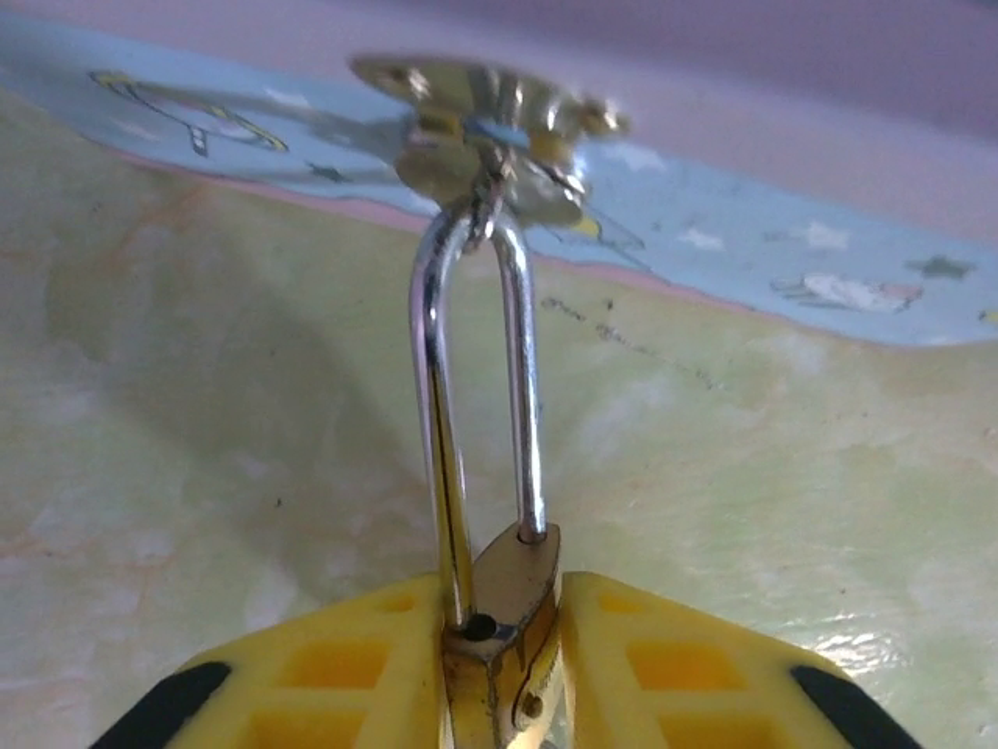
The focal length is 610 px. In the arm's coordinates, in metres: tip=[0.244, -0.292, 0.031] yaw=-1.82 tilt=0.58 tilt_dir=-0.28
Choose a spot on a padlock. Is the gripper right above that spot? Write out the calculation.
Padlock: at (512, 581)
Spot straight below the gripper: (506, 565)
Error right in the image ~ 0.001 m
Error up in the image ~ 0.000 m
Image right, in the arm's axes = (cos(yaw), sin(yaw)) = (cos(-1.82), sin(-1.82)) = (-0.247, -0.969)
Image up, in the arm's axes = (-sin(yaw), cos(yaw)) = (0.969, -0.247)
Move = error right * image right + error up * image up = 0.001 * (-0.247, -0.969) + 0.000 * (0.969, -0.247) = (0.000, -0.001) m
New position = tip + move = (0.244, -0.292) + (0.000, -0.001) = (0.244, -0.293) m
Length of the move = sqrt(0.000**2 + (-0.001)**2) = 0.001 m
Lined up (within 0.02 m)? 0.001 < 0.02, so yes
